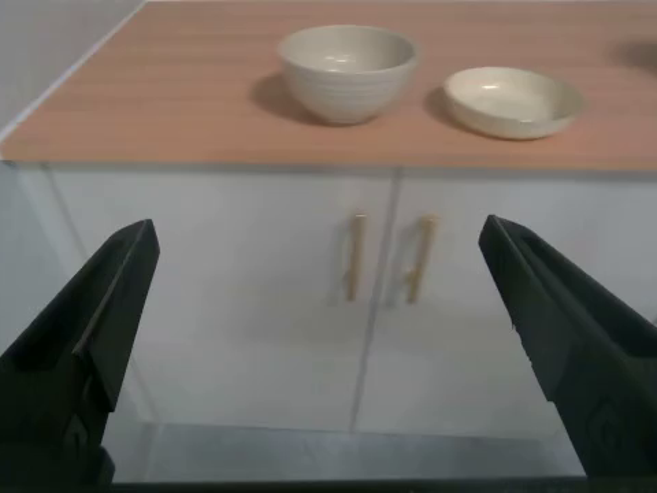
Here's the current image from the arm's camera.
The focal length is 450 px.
Measured from the camera, the farther of the surface at 526,463 and the surface at 507,104 is the surface at 526,463.
Measured from the camera, the farther of the surface at 234,311 and the surface at 408,419 is the surface at 408,419.
Measured from the camera, the farther of the surface at 185,289 and the surface at 520,375 is the surface at 520,375.
The estimated depth of the surface at 400,255 from the camera is 547 millimeters.
Between the surface at 520,375 and the surface at 526,463, the distance is 446 millimeters.
Straight-line distance, the surface at 507,104 to the surface at 234,311: 440 millimeters.
The distance separating the surface at 408,419 and the surface at 185,289 is roughly 504 millimeters.
